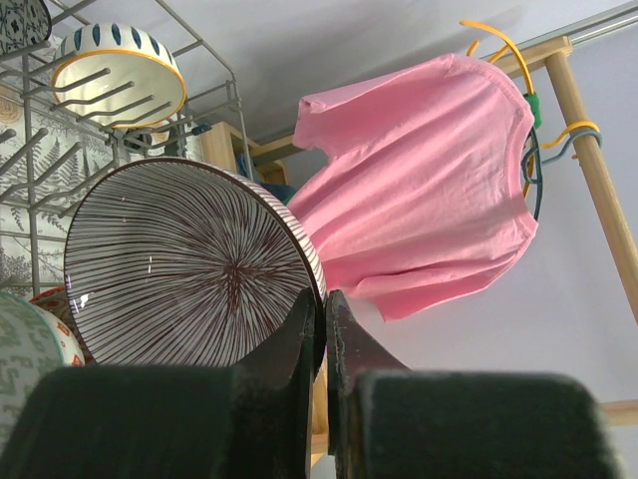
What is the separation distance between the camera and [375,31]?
22.98 inches

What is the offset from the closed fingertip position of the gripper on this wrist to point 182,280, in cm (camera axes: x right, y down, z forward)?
(-6.5, -0.1, 3.5)

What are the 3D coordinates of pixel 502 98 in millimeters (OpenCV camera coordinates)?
(234, -190, 503)

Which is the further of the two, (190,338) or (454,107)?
(454,107)

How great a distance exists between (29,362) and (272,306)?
15.1cm

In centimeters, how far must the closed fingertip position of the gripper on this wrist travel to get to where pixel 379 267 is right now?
57.0

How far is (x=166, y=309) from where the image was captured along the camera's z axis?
183 mm

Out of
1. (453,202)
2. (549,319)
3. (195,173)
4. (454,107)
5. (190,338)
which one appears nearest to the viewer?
(195,173)

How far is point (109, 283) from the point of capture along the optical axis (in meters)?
0.172

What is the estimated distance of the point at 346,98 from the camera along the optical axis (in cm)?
47.7

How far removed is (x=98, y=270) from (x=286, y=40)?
50.1cm

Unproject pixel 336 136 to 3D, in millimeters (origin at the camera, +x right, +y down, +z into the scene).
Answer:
(19, -148, 536)

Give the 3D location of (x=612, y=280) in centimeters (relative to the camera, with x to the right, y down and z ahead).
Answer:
(46.9, 5.9, 62.3)

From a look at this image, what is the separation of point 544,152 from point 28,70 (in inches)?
25.17

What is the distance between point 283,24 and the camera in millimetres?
531

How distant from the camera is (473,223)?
24.61 inches

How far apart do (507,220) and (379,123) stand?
0.881 ft

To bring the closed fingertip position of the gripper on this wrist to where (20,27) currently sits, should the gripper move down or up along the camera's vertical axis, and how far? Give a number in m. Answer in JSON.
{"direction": "up", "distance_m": 0.164}

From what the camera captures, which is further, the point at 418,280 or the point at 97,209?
the point at 418,280

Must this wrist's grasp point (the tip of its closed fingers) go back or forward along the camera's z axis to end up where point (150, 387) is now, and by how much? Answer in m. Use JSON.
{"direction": "back", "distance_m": 0.116}

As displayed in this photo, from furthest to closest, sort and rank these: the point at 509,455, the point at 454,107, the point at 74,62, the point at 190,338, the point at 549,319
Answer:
the point at 549,319
the point at 454,107
the point at 74,62
the point at 190,338
the point at 509,455

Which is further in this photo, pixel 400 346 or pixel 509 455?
pixel 400 346

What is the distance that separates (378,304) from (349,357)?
0.663m

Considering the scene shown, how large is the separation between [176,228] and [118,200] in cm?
2.7

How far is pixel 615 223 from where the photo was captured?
53.1 cm

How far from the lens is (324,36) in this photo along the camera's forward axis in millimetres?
572

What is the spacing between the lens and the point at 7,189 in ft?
1.079
